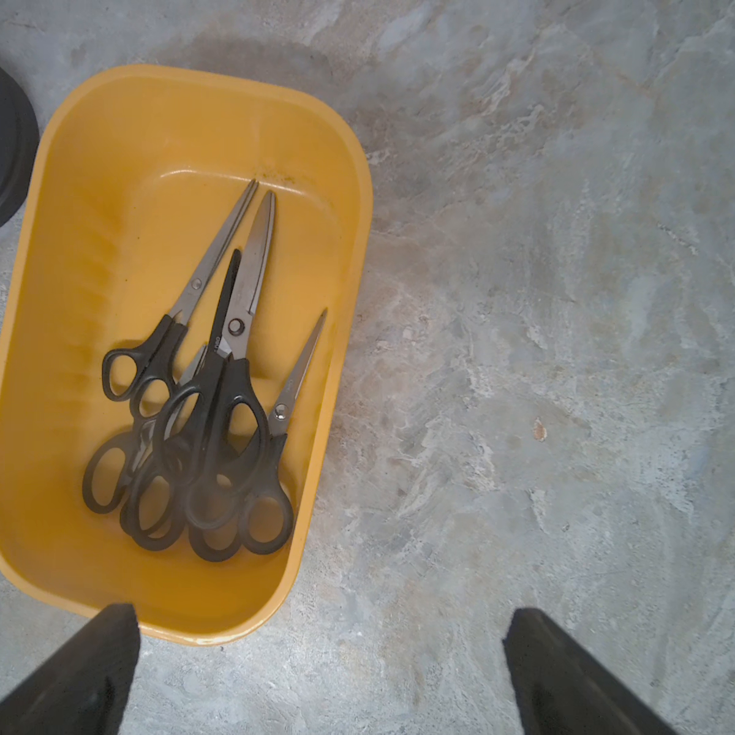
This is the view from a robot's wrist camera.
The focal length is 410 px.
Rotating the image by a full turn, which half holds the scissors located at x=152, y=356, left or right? Left
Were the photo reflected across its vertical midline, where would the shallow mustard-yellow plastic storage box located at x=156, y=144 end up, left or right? Right
